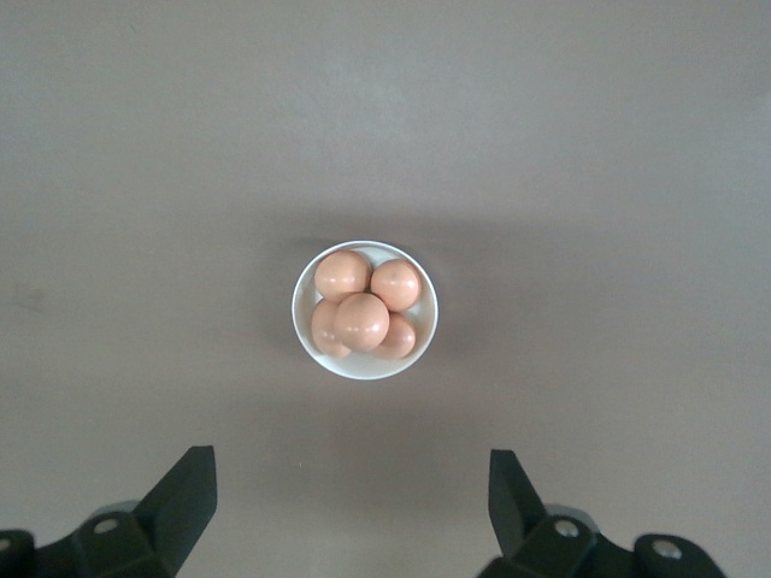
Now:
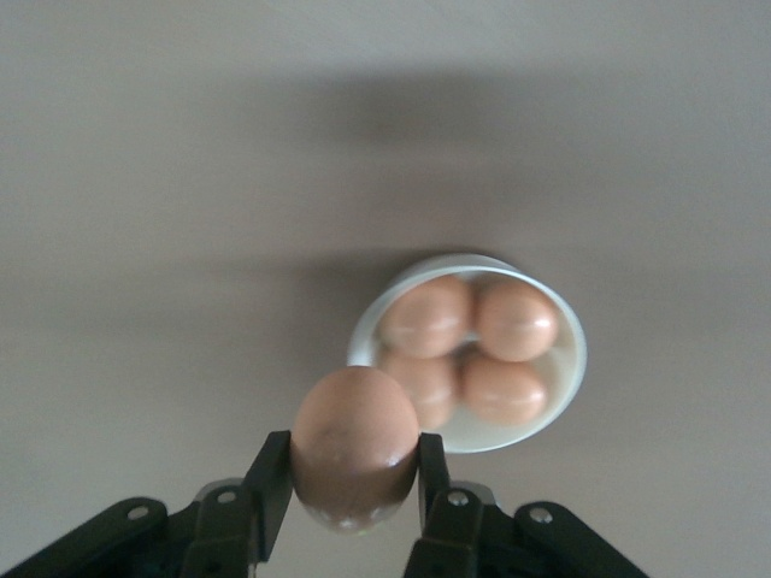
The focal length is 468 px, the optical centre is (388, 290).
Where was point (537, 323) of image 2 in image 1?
[408, 281]
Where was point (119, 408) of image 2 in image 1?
[131, 346]
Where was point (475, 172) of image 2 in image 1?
[381, 197]
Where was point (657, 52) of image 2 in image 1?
[479, 140]
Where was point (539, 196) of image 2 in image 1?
[418, 215]
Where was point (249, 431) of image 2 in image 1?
[221, 371]
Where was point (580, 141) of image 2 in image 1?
[441, 184]
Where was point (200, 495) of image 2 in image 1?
on the gripper
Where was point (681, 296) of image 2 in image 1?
[509, 287]
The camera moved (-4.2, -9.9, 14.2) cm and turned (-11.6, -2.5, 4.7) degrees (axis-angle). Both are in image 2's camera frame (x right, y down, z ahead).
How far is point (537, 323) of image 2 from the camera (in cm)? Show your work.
Match in image 1: (408, 281)
Lens distortion: small
Corrected for the turn = (408, 281) rotated by (11.6, 2.5, -4.7) degrees = (425, 182)
Disparity in y = 182 - 323 = -141 px
Pixels from centre = 182 - 290 = -108 px
Depth = (focal length * move down - pixels from centre * move ahead) / disparity = (468 * (-9.9) - (-108) * 14.2) / (-141) = (-4633.2 - (-1533.6)) / (-141) = -3099.6 / (-141) = 22.0 cm
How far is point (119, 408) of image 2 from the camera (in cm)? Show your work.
Match in image 1: (131, 346)
Lens distortion: small
Corrected for the turn = (131, 346) rotated by (11.6, 2.5, -4.7) degrees = (160, 270)
Disparity in y = 270 - 408 = -138 px
Pixels from centre = 270 - 290 = -20 px
Depth = (focal length * move down - pixels from centre * move ahead) / disparity = (468 * (-9.9) - (-20) * 14.2) / (-138) = (-4633.2 - (-284)) / (-138) = -4349.2 / (-138) = 31.5 cm
